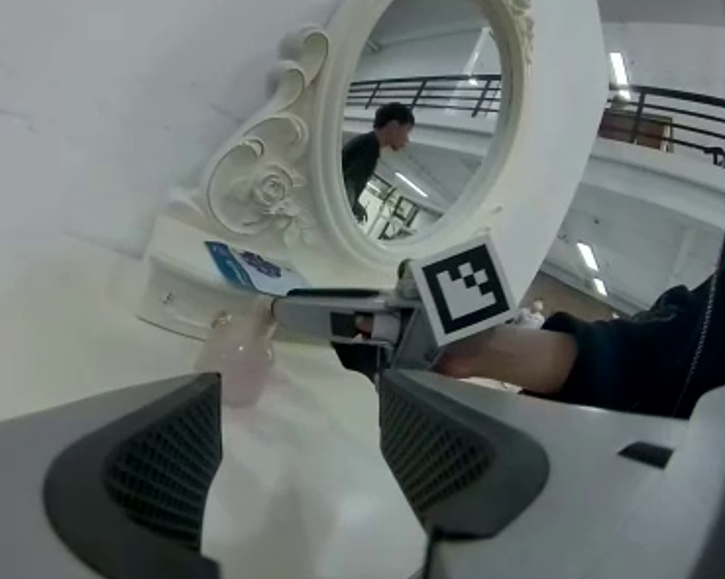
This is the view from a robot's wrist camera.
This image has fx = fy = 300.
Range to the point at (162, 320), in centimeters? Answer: The depth is 28 centimeters.
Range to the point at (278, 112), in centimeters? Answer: The depth is 34 centimeters.
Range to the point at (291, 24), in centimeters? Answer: The depth is 31 centimeters.
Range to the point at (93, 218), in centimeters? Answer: The depth is 31 centimeters.
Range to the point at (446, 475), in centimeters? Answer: The depth is 9 centimeters.
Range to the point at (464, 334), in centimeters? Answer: The depth is 21 centimeters.
